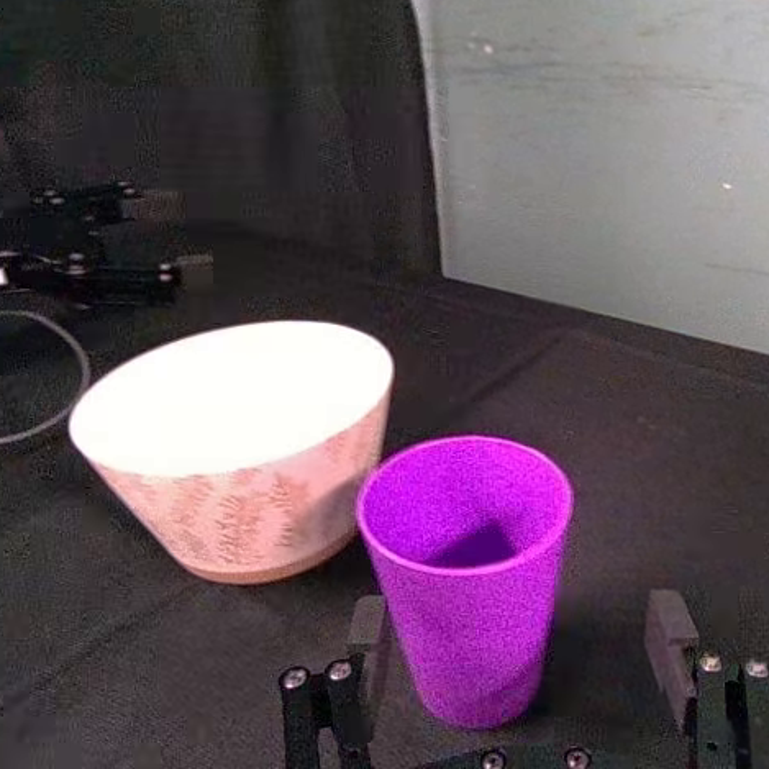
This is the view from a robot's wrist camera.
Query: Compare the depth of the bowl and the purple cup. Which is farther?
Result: The bowl.
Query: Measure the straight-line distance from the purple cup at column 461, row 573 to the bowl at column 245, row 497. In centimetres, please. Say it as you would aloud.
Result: Ten centimetres.
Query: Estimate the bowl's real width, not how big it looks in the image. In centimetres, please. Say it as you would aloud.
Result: Eleven centimetres.
